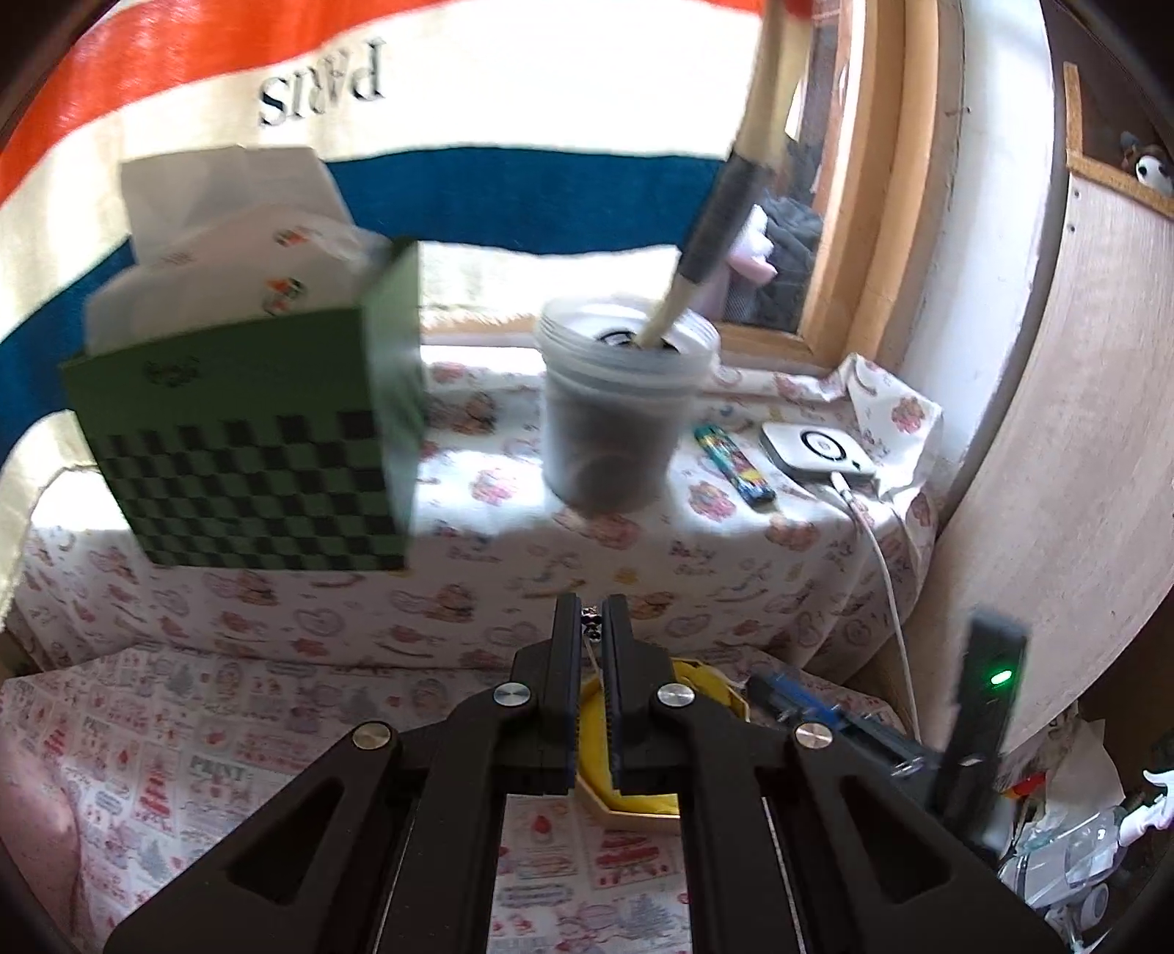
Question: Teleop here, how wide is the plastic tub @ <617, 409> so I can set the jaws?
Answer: approximately 8.0 centimeters

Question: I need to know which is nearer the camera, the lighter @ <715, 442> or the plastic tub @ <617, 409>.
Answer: the plastic tub

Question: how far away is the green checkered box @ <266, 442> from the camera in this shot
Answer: approximately 14.5 centimeters

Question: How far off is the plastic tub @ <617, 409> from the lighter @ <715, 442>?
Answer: approximately 12.8 centimeters

